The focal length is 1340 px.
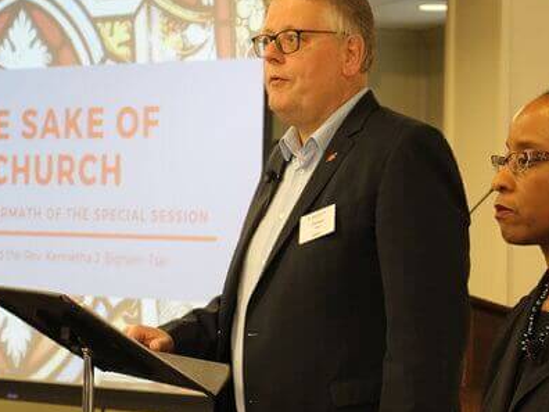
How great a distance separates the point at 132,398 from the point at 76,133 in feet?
4.00

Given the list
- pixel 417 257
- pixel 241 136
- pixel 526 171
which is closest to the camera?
pixel 526 171

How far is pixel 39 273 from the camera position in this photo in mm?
6023

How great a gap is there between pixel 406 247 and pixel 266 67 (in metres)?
0.46

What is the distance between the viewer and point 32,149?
611 centimetres

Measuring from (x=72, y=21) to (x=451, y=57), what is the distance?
1.70m

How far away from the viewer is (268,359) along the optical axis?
2430 millimetres

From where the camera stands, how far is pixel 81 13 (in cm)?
604

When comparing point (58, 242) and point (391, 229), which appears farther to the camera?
point (58, 242)

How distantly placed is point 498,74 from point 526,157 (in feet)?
12.7

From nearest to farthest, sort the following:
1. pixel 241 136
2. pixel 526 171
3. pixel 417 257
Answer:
pixel 526 171 < pixel 417 257 < pixel 241 136

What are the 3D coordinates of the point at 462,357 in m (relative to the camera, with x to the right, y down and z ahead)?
(0.33, 0.27, 2.38)

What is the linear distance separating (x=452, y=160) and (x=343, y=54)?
0.30 m

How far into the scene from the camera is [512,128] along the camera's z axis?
190 centimetres

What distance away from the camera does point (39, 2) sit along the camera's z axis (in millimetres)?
6146

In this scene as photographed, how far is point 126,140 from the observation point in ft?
19.4

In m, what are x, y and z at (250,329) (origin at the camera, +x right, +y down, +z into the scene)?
(-0.04, 0.23, 2.48)

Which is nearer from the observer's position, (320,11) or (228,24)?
(320,11)

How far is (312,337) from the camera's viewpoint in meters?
2.39

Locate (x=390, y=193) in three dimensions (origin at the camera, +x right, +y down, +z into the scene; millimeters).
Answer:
(200, -22, 2338)

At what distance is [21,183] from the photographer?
242 inches

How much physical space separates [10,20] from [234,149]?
137 centimetres

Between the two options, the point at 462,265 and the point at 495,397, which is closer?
the point at 495,397
